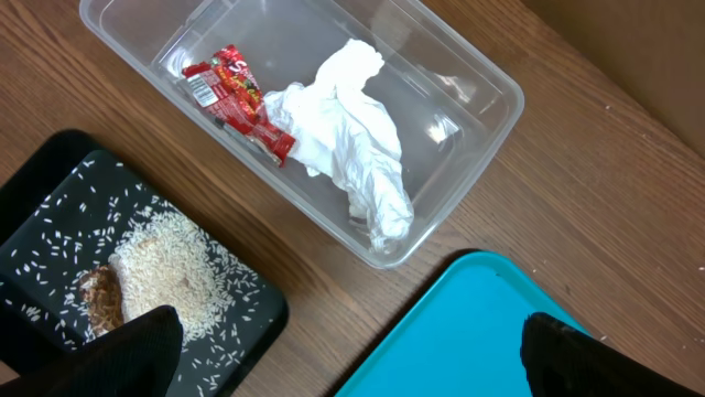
How much reach is still needed along the approach axis to get level with the teal tray @ (446, 354)? (Unit: millimetres)
188 millimeters
how much do we translate the arm in the plane at right angles to the fingers to target the red wrapper @ (221, 82)
(Unit: millimetres)
130 millimeters to the left and 22 millimeters up
Which way and how far, horizontally and vertically, to line the fingers up with the teal tray @ (446, 354)? (Unit: millimetres)
95 millimeters to the right and 230 millimeters down
Ignoring left-right and up-down, how far ahead of the fingers along the approach axis is the brown food scrap @ (99, 282)? (Unit: millimetres)
188 millimeters
What is the current distance between the fingertips and the black tray @ (55, 196)? (Unit: millimetres)
387 millimeters
How far to the left or right of where the gripper is pointing is the brown food scrap @ (99, 282)? (Unit: millimetres)
234 millimeters to the left
